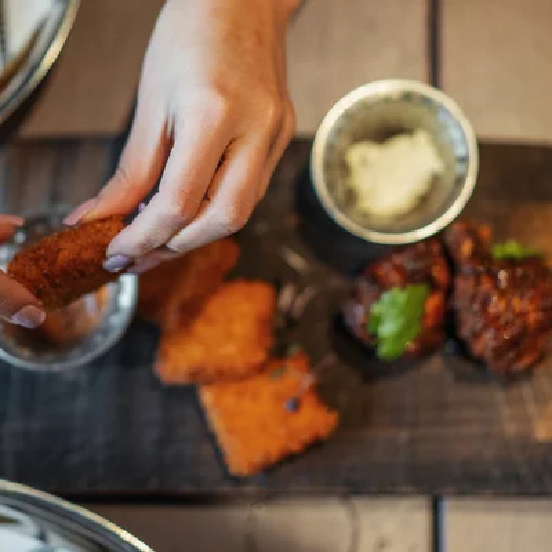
More than 3 cm wide: is that true of the breaded fried food @ (267, 416)? Answer yes or no.

Yes.

More than 10 cm wide: is that true of the small metal bowl @ (380, 126)? Answer yes or no.

No.

